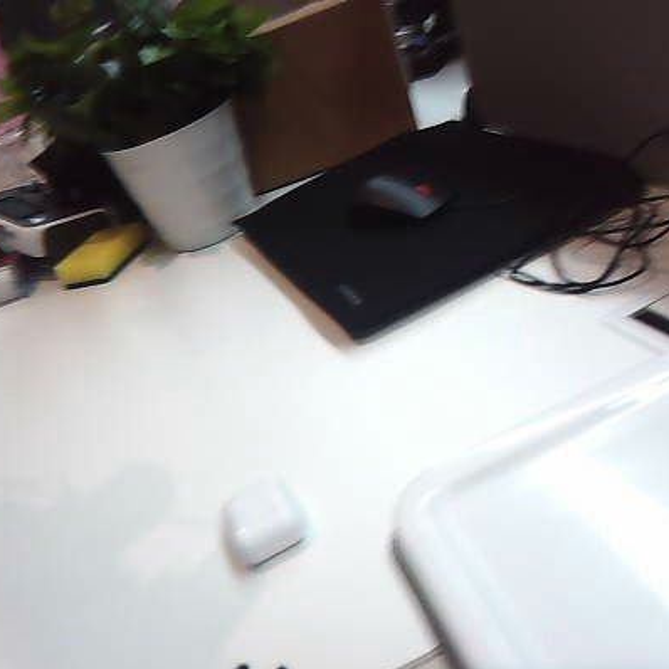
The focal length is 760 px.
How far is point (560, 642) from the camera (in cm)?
15.6
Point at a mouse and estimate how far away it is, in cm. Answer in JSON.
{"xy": [390, 197], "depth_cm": 70.1}
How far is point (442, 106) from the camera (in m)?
1.03
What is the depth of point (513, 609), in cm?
16.6
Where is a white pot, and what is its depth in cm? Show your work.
Pixel: (185, 177)
Edges: (169, 133), (215, 241)
Apparent span = sqrt((215 - 169)^2 + (241 - 133)^2) = 117 px
Actual span ≈ 13.1 cm
Depth = focal length * actual span / apparent span = 760 * 13.1 / 117 = 85.1 cm
